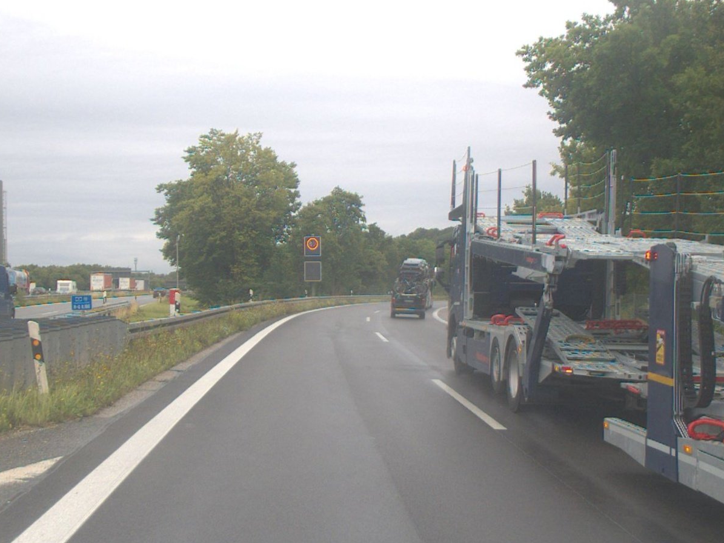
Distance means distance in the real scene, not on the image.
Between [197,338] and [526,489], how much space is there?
16215 millimetres

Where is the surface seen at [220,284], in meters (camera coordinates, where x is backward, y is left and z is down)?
(-51.03, 7.40, 0.66)

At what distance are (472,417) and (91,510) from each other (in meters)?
6.20

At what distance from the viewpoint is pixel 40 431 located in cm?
995

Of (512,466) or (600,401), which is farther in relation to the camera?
(600,401)

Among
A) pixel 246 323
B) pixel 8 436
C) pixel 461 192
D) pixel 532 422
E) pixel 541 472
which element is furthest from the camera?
pixel 246 323

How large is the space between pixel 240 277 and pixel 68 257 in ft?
96.5

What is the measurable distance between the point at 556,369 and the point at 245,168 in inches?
1589

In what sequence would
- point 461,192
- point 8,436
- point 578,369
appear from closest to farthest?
point 8,436 < point 578,369 < point 461,192

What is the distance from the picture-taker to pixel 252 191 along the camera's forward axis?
54.3 meters

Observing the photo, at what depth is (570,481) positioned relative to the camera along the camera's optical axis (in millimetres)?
8131

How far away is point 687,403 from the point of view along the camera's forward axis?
7423 millimetres

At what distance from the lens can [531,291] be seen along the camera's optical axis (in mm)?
16778

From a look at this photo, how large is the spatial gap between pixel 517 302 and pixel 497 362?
9.17 ft

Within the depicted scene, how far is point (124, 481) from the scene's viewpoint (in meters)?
7.58

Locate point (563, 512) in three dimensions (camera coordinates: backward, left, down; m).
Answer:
(-7.10, -1.44, 1.65)

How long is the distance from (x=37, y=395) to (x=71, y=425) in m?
0.67

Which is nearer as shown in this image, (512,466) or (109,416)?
(512,466)

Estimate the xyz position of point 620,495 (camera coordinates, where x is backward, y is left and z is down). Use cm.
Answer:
(-768, -199, 165)

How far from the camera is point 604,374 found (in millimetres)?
9616

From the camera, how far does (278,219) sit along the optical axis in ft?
168

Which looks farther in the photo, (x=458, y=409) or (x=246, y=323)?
(x=246, y=323)

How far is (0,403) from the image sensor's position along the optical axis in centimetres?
998
